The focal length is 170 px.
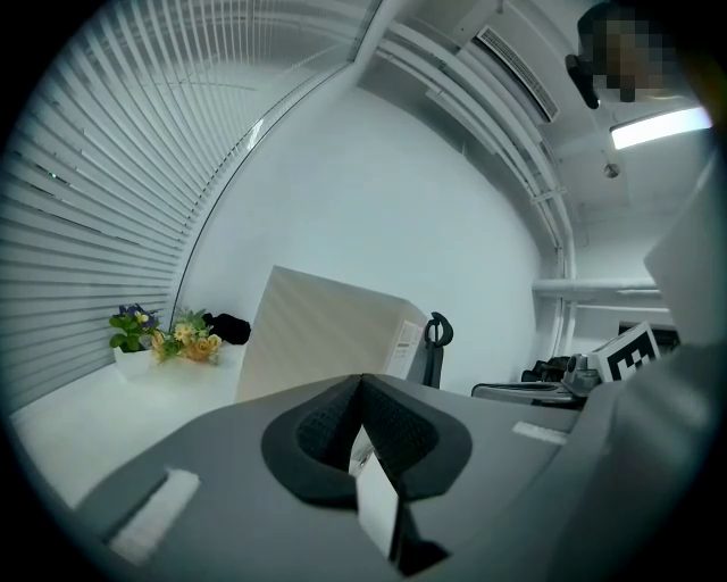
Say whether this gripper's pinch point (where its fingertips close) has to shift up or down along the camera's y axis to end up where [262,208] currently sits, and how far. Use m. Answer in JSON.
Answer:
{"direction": "up", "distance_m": 0.430}

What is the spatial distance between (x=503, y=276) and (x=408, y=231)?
113.3 cm

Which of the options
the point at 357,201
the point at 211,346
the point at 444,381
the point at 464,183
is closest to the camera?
the point at 211,346

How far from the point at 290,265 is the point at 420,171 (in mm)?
1069

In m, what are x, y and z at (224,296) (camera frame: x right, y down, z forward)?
(-0.614, 0.030, 0.631)

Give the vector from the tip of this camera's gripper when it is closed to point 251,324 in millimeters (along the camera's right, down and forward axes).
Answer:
(-511, 104, 568)

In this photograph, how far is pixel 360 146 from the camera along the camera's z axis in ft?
2.861

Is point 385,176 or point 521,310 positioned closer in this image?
point 385,176

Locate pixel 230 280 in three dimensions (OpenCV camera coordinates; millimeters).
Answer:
(-590, -40, 641)

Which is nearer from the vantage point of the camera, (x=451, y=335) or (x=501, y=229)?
(x=451, y=335)

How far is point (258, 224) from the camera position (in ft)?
2.241

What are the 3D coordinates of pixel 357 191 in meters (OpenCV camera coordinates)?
(-0.038, -0.536, 0.862)

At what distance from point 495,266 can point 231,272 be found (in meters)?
1.876

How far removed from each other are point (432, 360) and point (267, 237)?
34.85 inches

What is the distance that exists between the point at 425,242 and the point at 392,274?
0.322 meters

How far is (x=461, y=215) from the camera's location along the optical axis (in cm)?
115.5

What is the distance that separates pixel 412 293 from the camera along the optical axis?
3.166 feet

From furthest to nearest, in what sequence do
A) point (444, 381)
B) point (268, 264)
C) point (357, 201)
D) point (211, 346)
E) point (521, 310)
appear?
point (521, 310) → point (444, 381) → point (357, 201) → point (268, 264) → point (211, 346)

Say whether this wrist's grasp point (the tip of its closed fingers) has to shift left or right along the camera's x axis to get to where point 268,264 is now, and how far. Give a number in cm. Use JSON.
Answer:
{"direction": "left", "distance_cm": 43.7}

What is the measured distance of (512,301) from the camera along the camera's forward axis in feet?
4.627

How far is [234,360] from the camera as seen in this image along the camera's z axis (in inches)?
17.55

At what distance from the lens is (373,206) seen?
89.6 cm

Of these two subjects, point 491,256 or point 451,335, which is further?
point 491,256

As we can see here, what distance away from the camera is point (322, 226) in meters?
0.795

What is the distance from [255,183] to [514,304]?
7.364ft

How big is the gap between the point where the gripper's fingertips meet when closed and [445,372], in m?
1.181

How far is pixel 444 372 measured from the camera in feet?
3.355
